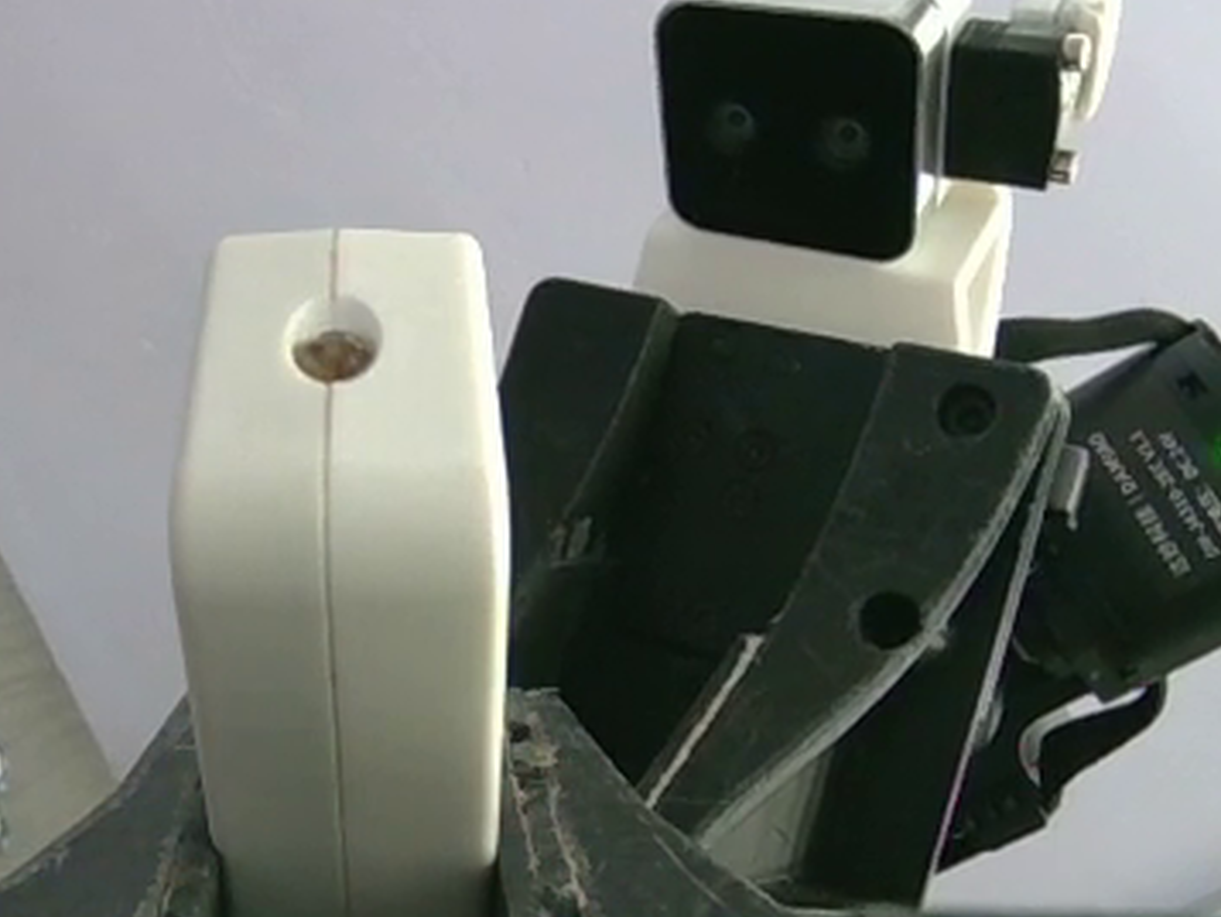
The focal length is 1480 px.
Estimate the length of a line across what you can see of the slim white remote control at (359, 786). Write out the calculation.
Actual size ≈ 1.9 cm
Endpoints: (203, 786), (497, 786)
Size in the image = 497 - 203 = 294 px
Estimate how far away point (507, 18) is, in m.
0.882
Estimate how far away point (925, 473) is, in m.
0.189
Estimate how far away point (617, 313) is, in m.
0.226
